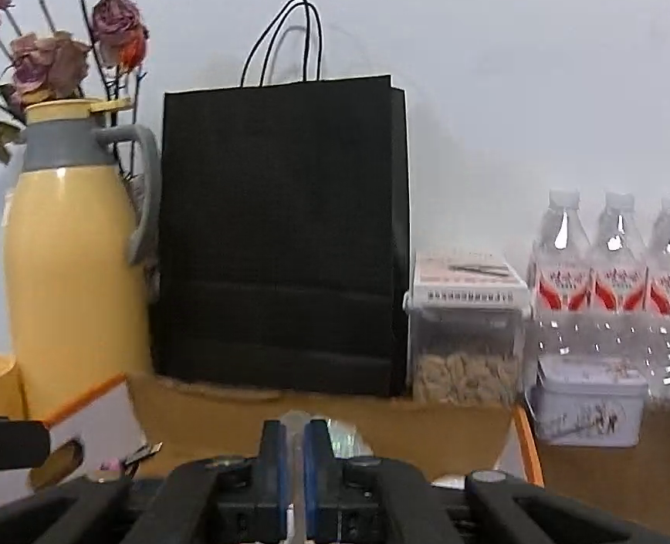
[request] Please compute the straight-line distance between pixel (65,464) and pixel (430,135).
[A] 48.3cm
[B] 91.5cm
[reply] A
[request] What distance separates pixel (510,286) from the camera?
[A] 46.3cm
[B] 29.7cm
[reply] A
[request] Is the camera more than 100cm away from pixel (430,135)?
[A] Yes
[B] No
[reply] B
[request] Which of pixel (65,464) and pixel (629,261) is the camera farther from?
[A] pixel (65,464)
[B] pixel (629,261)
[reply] B
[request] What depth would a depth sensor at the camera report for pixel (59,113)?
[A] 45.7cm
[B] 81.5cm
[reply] A
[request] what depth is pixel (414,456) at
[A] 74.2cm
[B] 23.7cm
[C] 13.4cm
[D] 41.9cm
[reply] D
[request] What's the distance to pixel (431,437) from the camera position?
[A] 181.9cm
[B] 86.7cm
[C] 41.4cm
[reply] C
